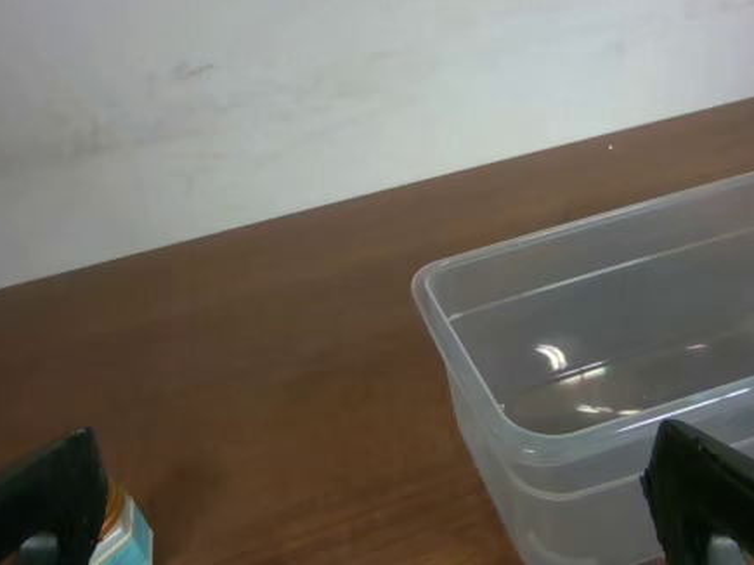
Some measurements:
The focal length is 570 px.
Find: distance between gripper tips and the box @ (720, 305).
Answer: 32.5 centimeters
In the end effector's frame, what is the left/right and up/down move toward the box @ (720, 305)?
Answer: right 20.9 centimeters, down 10.8 centimeters
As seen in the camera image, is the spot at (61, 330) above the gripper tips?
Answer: yes
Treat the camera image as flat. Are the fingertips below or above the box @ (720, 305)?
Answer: below
